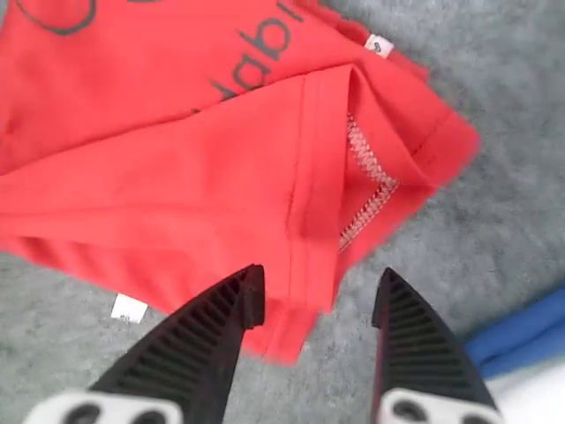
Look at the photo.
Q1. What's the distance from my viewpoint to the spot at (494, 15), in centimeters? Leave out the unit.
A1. 16.9

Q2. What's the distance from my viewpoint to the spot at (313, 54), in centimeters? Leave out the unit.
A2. 17.4

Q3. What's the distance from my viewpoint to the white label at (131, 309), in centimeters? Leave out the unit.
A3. 21.2

